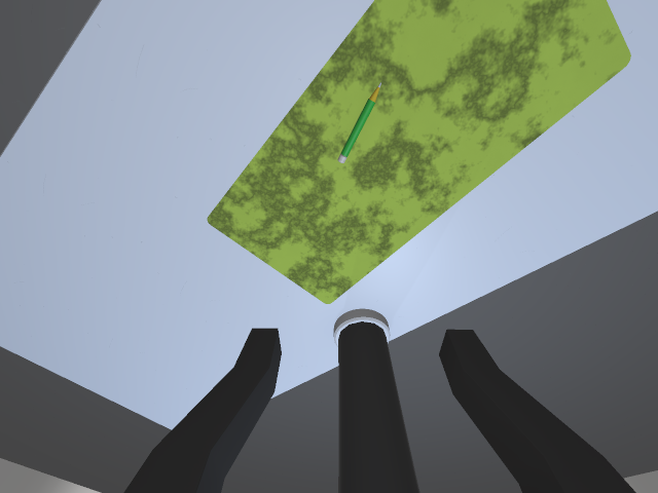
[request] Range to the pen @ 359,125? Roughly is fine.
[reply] 12 inches.
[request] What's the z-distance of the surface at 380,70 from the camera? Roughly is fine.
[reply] 11 inches.
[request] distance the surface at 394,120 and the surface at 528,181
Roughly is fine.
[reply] 7 inches.
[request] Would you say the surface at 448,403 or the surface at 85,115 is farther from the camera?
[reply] The surface at 448,403.
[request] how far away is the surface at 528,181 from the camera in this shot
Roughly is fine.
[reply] 13 inches.
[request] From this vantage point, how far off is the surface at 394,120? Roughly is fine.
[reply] 12 inches.
